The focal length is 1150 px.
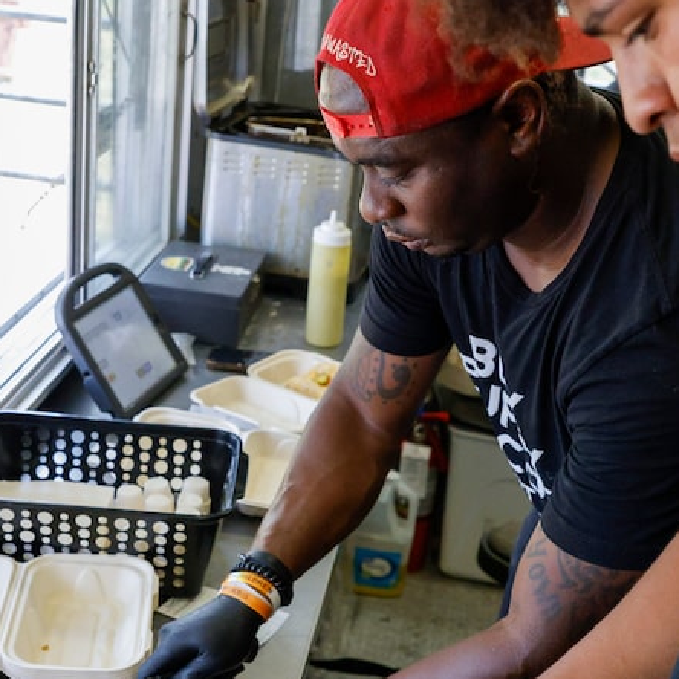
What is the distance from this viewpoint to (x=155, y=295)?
2.95 m

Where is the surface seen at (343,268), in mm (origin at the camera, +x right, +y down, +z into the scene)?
(11, -183, 3042)

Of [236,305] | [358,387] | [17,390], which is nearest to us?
[358,387]

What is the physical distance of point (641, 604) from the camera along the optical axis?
1.26 metres

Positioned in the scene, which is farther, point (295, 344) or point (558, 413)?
point (295, 344)

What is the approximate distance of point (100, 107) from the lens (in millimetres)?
2954

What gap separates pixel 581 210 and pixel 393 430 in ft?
2.05

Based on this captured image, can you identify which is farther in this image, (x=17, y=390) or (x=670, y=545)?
(x=17, y=390)

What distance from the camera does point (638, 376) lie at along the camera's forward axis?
1.37 meters

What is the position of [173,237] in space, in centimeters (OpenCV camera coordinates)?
(-51, -31, 364)

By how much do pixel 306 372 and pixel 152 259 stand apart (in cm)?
79

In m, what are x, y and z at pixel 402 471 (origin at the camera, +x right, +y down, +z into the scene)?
(0.19, 0.39, 3.39)

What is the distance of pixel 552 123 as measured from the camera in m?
1.45

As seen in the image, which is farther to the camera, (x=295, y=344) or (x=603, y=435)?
(x=295, y=344)

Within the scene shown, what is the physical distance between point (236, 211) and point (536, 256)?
6.35 feet

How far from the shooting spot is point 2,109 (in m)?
2.86

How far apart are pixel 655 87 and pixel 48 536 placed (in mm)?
1313

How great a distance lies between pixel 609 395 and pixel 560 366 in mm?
114

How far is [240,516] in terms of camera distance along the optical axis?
7.17ft

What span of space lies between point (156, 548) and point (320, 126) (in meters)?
1.99

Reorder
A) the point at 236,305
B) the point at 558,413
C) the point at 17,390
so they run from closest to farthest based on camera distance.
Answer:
the point at 558,413, the point at 17,390, the point at 236,305

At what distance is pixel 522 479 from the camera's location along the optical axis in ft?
5.94

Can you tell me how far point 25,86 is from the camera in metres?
2.91
